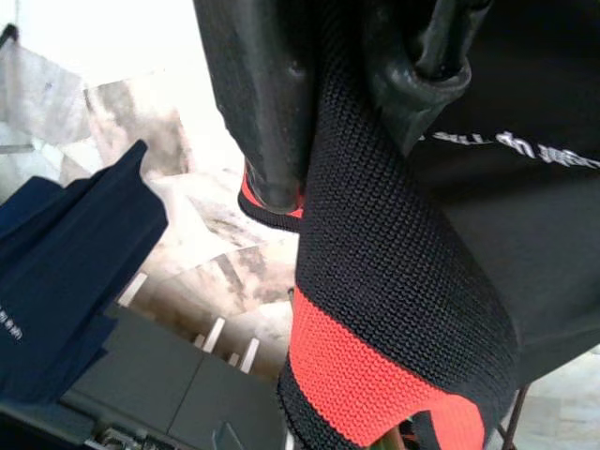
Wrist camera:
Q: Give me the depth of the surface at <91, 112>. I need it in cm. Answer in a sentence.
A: From where the picture was taken, the surface at <91, 112> is about 111.8 cm away.
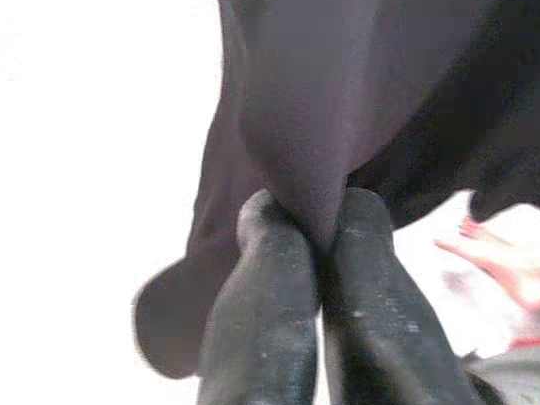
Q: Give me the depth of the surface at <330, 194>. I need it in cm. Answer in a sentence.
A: From where the picture was taken, the surface at <330, 194> is about 7.0 cm away.
